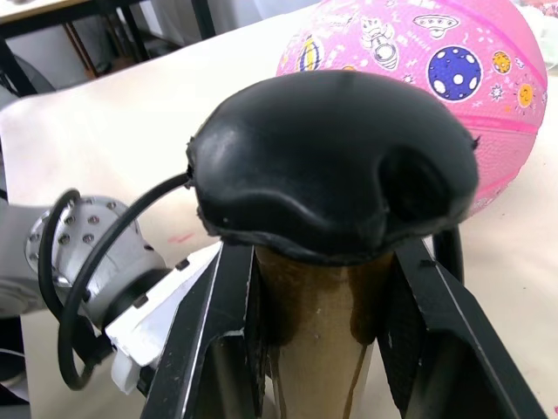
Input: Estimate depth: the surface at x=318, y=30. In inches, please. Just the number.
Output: 6.3
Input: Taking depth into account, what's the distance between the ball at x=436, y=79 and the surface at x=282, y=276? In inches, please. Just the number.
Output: 4.8
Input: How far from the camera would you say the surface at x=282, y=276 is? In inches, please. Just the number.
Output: 2.4
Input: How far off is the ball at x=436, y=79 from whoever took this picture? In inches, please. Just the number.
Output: 5.5
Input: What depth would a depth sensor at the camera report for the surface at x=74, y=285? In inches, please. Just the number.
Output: 5.7
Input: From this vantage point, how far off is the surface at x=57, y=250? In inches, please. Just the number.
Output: 6.9
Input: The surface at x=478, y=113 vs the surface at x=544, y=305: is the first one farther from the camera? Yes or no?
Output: No.
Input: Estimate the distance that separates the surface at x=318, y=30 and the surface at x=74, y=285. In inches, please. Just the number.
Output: 6.4
